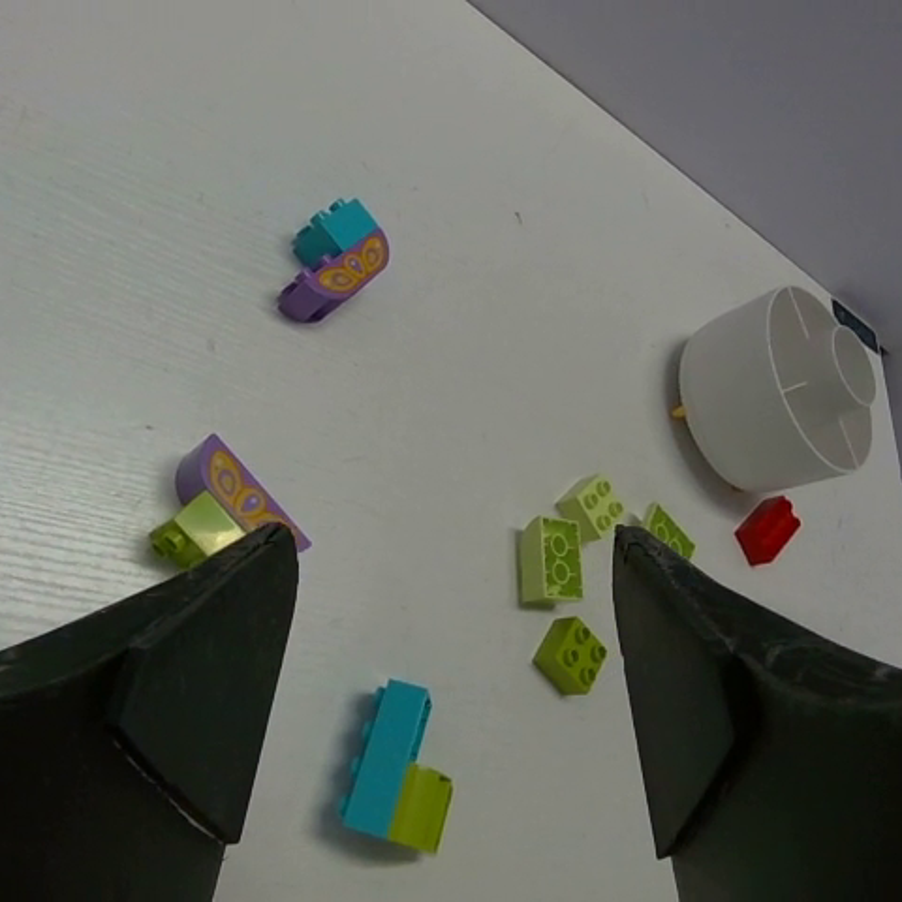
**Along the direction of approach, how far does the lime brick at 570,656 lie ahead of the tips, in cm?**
9.6

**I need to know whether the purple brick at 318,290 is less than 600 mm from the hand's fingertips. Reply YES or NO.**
YES

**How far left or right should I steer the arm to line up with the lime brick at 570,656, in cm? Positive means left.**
-5.7

